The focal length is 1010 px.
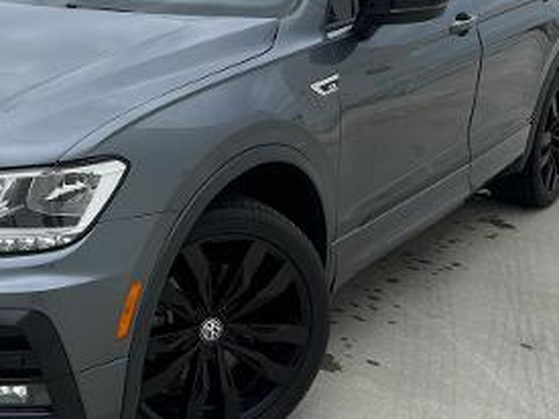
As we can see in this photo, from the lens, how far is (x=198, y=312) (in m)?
2.84

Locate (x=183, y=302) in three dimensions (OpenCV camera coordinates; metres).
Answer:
(-0.26, 0.25, 2.79)

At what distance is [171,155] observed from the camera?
8.46ft

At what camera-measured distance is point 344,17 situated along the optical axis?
3.40 metres

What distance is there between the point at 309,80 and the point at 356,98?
30cm

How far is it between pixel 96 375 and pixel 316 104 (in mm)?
1152

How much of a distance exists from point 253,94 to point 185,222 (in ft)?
1.58

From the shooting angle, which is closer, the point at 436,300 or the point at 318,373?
the point at 318,373

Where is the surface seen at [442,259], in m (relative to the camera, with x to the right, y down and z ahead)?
(0.75, 0.23, 4.91)

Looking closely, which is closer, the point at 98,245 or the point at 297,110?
the point at 98,245

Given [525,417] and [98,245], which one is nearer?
[98,245]

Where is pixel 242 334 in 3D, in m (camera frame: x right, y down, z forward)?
(-0.11, 0.37, 3.00)

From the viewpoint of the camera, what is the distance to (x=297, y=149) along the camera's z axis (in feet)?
10.1

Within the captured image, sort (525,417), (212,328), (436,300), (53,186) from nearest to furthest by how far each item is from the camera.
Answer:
1. (53,186)
2. (212,328)
3. (525,417)
4. (436,300)

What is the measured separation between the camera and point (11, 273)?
232cm

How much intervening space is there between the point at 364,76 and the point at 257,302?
90cm

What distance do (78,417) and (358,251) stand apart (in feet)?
4.62

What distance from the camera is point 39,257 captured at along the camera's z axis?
2344 millimetres

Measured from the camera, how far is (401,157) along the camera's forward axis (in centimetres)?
380

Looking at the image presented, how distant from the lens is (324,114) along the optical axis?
3.22m

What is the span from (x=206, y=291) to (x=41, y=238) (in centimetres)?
62

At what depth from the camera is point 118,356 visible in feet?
8.26

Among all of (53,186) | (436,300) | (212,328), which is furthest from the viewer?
(436,300)
